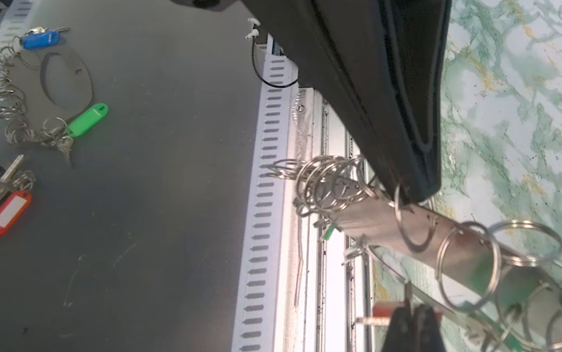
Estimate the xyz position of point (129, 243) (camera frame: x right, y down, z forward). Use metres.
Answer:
(-0.147, 0.062, 0.485)

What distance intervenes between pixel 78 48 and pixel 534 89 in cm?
62.4

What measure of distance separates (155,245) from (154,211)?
1.39 inches

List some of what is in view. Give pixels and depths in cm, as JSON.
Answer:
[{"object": "loose red tag", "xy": [9, 214], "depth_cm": 52.8}, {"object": "grey bench", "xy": [146, 195], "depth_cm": 50.0}]

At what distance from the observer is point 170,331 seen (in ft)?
1.445

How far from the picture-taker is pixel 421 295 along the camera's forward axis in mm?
355

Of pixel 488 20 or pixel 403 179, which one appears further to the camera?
pixel 488 20

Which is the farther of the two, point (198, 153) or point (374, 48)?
point (198, 153)

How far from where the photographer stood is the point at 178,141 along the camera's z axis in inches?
20.31

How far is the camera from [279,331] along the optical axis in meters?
0.410

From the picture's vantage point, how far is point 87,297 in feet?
1.562

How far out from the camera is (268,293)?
16.72 inches

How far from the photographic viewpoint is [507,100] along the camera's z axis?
41.3 cm

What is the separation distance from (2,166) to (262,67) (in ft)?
0.996

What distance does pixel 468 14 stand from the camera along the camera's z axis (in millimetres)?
471

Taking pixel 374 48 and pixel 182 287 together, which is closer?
pixel 374 48

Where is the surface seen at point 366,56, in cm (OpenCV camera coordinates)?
(2.1, -2.8, 9.0)

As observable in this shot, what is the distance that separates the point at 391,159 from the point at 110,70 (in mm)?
557
